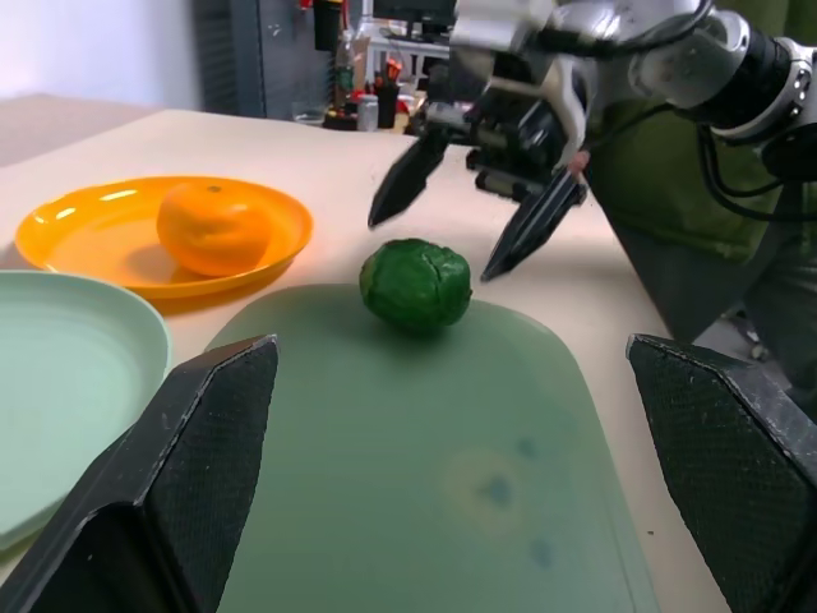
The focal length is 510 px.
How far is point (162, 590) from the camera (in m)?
0.061
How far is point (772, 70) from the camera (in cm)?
29.4
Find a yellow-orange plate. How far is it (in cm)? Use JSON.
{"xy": [97, 230], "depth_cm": 36.7}
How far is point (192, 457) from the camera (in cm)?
6.4
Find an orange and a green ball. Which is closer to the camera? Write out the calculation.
Orange: at (213, 226), depth ≈ 30.5 cm
Green ball: at (415, 281), depth ≈ 27.0 cm
Compare the depths: 27.0 < 30.5
Closer to the camera: green ball
